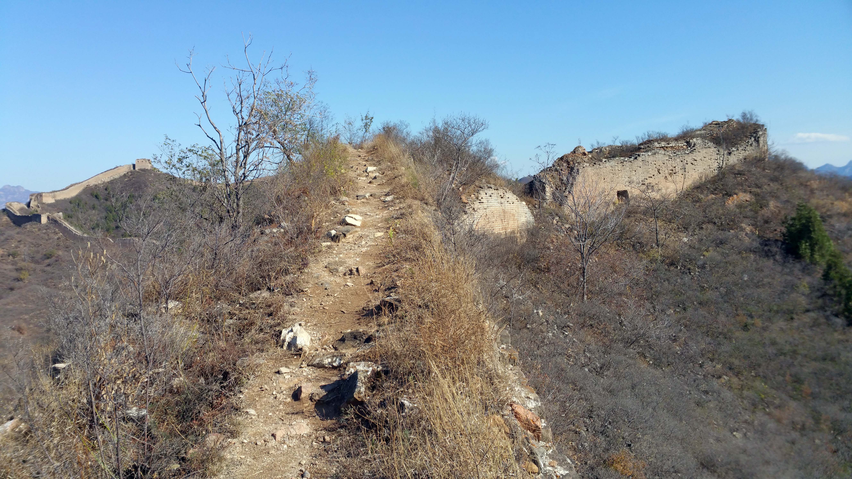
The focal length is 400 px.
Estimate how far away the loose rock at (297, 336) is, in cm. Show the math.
Edge pixels: (280, 337), (310, 337)
Physical size ≈ 27.4 cm
Apparent size = 310 − 280 = 30 px
Distance from the camera = focal length × physical size / apparent size = 400 × 27.4 / 30 = 365.3 cm
